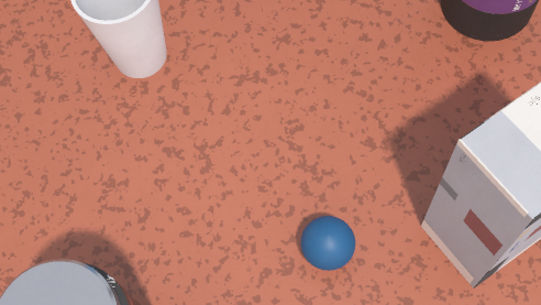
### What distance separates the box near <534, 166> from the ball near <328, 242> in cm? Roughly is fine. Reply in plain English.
I'd say 16 centimeters.

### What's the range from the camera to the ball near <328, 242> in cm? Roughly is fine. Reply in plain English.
It's 52 centimeters away.

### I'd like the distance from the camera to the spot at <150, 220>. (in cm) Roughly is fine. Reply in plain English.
Its depth is about 58 centimeters.

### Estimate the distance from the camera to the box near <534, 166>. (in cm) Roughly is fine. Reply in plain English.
It's roughly 41 centimeters from the lens.

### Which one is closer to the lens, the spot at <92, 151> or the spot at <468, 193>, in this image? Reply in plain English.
The nearer one is the spot at <468, 193>.

